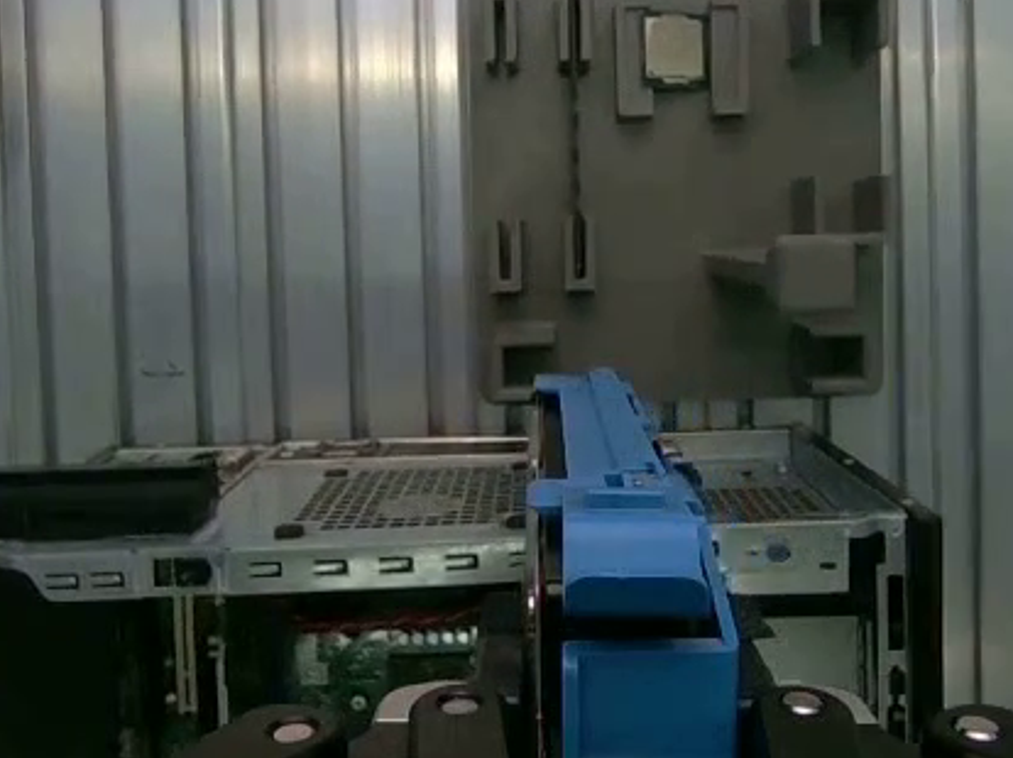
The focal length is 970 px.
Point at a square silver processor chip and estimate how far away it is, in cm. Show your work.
Location: (671, 35)
Opposite edges: (675, 15), (675, 86)
Apparent size = 86 - 15 = 71 px
Actual size ≈ 3.5 cm
Distance from the camera = focal length · actual size / apparent size = 970 · 3.5 / 71 = 47.8 cm
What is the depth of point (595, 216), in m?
0.488
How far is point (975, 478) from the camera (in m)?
0.505
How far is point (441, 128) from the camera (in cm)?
49.5
